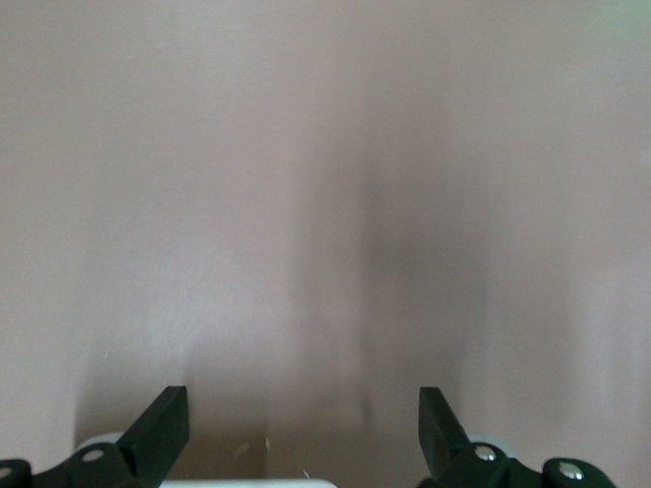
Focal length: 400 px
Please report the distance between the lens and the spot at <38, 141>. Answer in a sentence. In camera coordinates, the spot at <38, 141> has a depth of 14.0 in.
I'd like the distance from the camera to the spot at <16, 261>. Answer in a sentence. The spot at <16, 261> appears at a camera distance of 13.8 in.
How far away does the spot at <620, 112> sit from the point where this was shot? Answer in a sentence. The distance between the camera and the spot at <620, 112> comes out to 16.7 in.
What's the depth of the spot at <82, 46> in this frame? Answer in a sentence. The depth of the spot at <82, 46> is 14.3 in.
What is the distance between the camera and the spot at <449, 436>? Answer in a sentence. The camera is separated from the spot at <449, 436> by 4.5 in.
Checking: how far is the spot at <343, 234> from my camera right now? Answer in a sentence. The depth at the spot at <343, 234> is 15.0 in.
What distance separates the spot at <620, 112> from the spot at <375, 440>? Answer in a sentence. A string stretched from the spot at <620, 112> to the spot at <375, 440> would measure 17.0 in.
